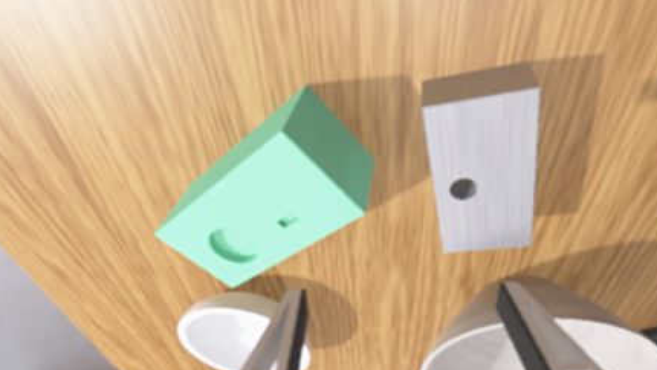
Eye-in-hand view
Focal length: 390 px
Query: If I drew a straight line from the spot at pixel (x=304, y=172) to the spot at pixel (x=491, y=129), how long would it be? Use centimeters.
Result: 7cm.
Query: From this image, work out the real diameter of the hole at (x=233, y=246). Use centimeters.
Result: 2cm.
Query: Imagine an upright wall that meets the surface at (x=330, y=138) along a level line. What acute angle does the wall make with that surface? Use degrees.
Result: 0°.
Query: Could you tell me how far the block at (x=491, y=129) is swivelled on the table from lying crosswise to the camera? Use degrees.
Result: 73°.
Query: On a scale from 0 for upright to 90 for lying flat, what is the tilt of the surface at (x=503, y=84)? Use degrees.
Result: 0°.
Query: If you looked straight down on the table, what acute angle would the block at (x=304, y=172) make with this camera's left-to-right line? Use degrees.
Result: 43°.
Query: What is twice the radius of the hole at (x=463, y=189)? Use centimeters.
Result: 1cm.
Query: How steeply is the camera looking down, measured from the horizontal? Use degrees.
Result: 51°.
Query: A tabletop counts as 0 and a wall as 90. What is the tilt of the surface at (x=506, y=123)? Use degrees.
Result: 0°.
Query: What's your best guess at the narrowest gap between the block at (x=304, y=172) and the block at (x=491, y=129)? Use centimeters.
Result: 3cm.
